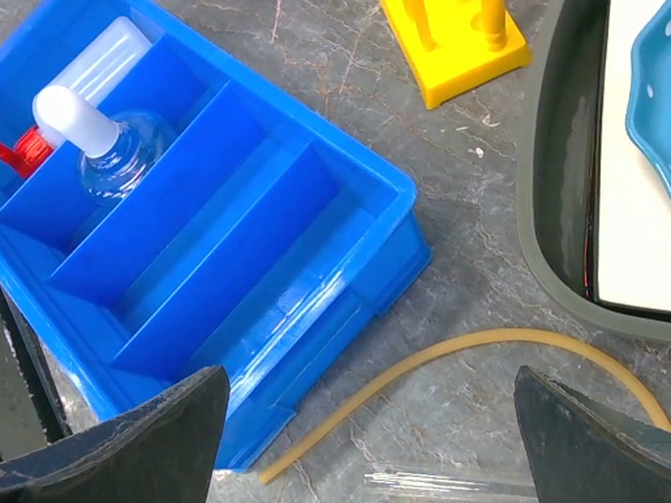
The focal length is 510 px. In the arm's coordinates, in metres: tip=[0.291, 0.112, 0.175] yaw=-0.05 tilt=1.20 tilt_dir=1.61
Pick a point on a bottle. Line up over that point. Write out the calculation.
Bottle: at (123, 146)
Where the gripper would land: (438, 436)
Gap right in the picture ≈ -0.193 m
Gap up in the picture ≈ 0.188 m
Picture right, in the arm's axes = (cos(yaw), sin(yaw)) = (cos(-0.05), sin(-0.05)) = (0.999, -0.050)
Picture up, in the arm's axes = (-sin(yaw), cos(yaw)) = (0.050, 0.999)
Move = gap right × picture right + gap up × picture up = -0.193 × (0.999, -0.050) + 0.188 × (0.050, 0.999) = (-0.183, 0.197) m
Goal = tip + move = (0.291, 0.112) + (-0.183, 0.197) = (0.108, 0.309) m
Length of the move = √((-0.183)² + 0.197²) = 0.269 m
Lined up to begin with (within 0.02 m)? 0.269 ≥ 0.02, so no
